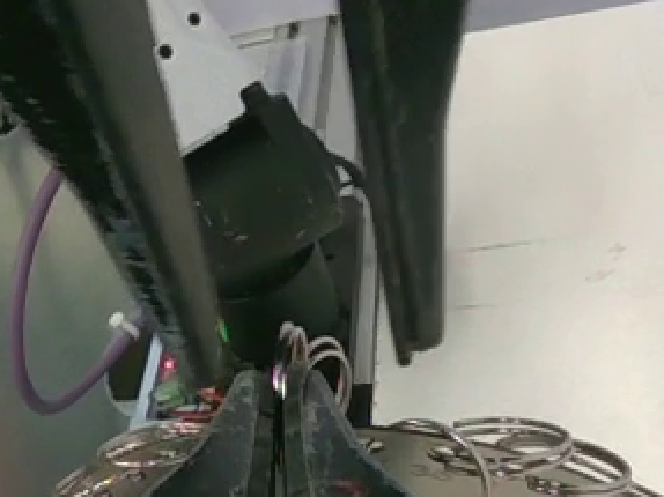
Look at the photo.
(1) Can you tell how far the spot at [176, 276] is from the camera (cm)? A rough figure will do. Write numbers in words.
Solution: Fourteen centimetres.
(2) The spot at [574, 188] is it farther from camera than the spot at [410, 33]?
Solution: Yep.
(3) How much distance separates the camera from the spot at [10, 366] (cm)? A rough figure will do. Write numbers in words.
Solution: Fifty-seven centimetres.
(4) What's the straight distance from the spot at [176, 276] over to the spot at [304, 82] (cm)? A rough figure will do. Write numbers in words.
Solution: Fifty-seven centimetres.
(5) Which sits closer to the camera, the spot at [565, 144] or the spot at [304, 82], in this frame?
Solution: The spot at [565, 144].
(6) What's the depth of the spot at [278, 54] in this frame (cm)? A rough figure will do. Write numbers in words.
Solution: Seventy-three centimetres.
